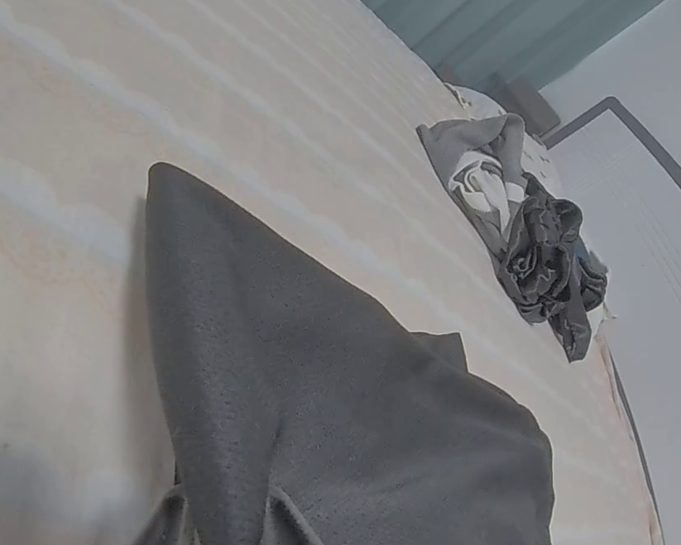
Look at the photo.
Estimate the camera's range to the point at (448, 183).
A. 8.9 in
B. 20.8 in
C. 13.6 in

B.

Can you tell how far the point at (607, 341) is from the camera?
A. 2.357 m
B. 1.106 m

B.

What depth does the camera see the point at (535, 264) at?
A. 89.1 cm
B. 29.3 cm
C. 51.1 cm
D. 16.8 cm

C.

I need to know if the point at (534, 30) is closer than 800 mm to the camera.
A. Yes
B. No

B.

